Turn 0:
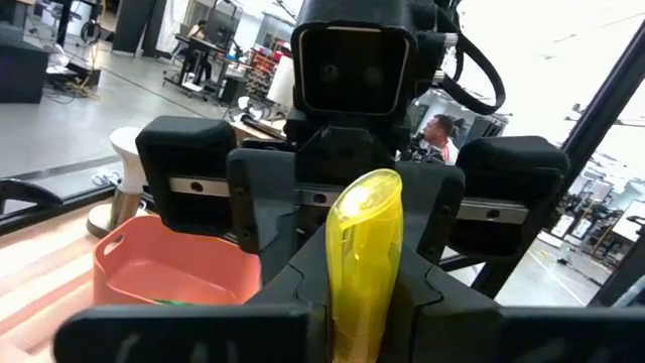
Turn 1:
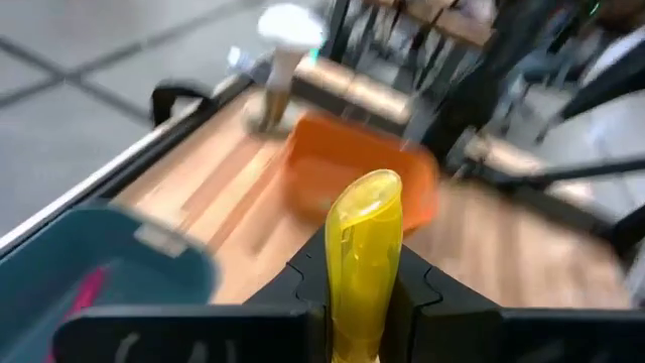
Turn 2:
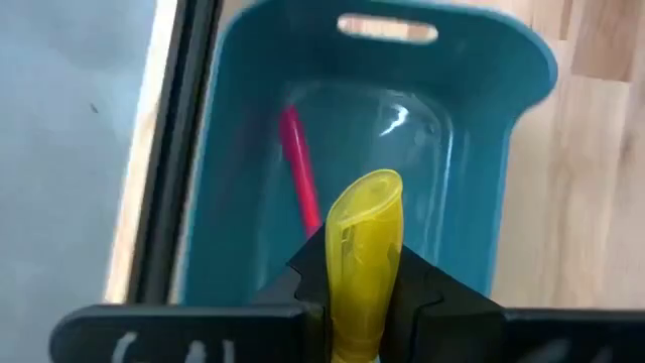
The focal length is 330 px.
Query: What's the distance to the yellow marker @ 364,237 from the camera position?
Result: Depth: 0.06 m.
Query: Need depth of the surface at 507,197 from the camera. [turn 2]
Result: Maybe 0.21 m.
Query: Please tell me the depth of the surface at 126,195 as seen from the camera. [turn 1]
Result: Its depth is about 0.39 m.
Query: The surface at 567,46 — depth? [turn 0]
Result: The depth is 3.46 m.
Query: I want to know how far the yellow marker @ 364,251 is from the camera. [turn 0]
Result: Depth: 0.07 m.
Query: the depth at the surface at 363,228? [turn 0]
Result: Depth: 0.07 m.
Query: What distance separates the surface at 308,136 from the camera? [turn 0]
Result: Roughly 0.17 m from the viewpoint.
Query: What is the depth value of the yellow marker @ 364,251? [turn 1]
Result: That's 0.07 m.
